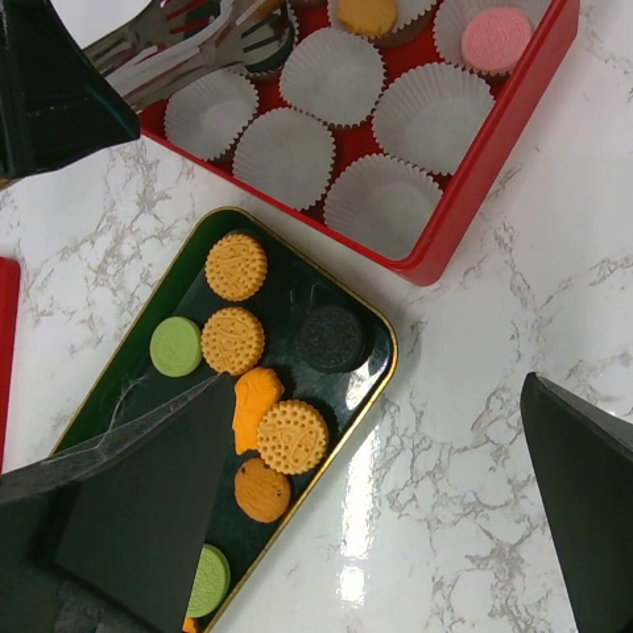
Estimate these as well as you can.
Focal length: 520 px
Query: If the green cookie at (174, 346) is towed to the right on screen, is it being pulled toward the orange cookie at (292, 429)?
Result: Yes.
Query: Scanning the photo from the right edge inward, does the orange cookie at (292, 429) show up earlier than the green cookie at (174, 346)?
Result: Yes.
Query: In a per-half count of items, which half's total, left or right, does the pink cookie at (496, 38) add to?
Result: Right.
